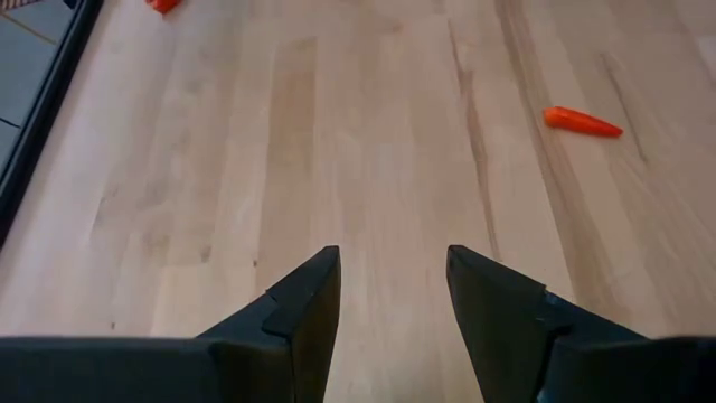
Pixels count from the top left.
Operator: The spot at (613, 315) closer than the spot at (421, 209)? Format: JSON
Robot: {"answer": true}
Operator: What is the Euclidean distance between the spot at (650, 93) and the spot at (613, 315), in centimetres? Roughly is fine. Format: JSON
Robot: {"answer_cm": 18}
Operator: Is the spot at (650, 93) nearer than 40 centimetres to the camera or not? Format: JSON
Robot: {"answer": true}
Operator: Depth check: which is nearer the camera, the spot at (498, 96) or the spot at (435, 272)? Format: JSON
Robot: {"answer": "spot at (435, 272)"}
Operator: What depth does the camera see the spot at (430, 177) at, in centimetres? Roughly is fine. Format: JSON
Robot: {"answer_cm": 30}
